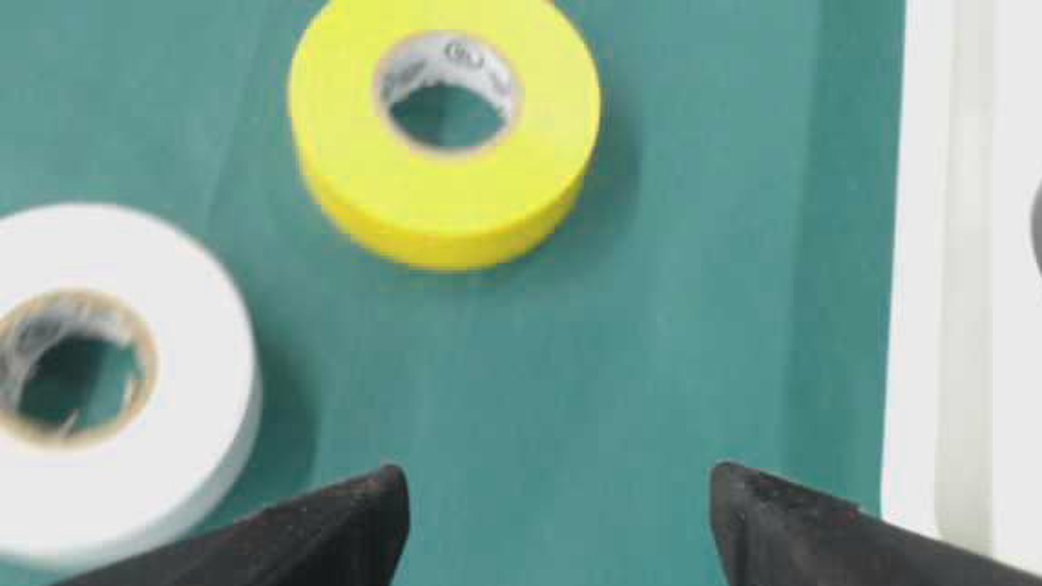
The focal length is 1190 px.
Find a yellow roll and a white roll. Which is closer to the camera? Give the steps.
Yellow roll: pixel (424, 205), depth ≈ 27.8 cm
White roll: pixel (95, 497), depth ≈ 24.4 cm
Compare the depths: 24.4 < 27.8
Closer: white roll
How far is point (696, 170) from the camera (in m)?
0.31
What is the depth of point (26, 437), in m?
0.25
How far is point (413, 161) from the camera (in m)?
0.28
